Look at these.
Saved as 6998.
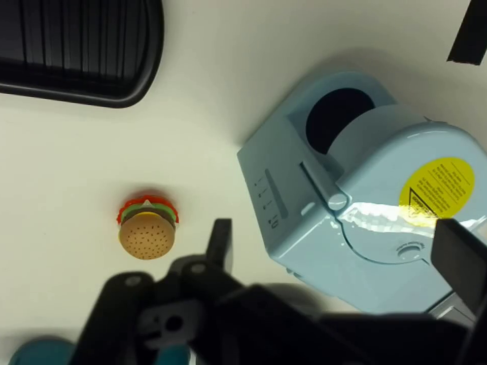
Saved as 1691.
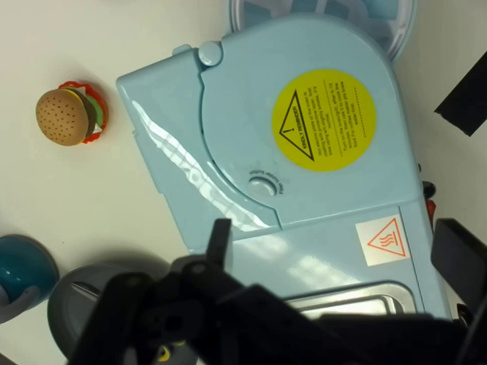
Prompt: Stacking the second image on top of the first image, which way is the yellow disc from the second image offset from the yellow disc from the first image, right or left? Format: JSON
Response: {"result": "left"}

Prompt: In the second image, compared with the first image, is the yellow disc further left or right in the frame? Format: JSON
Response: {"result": "left"}

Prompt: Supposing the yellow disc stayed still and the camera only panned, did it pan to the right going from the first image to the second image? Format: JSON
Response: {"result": "yes"}

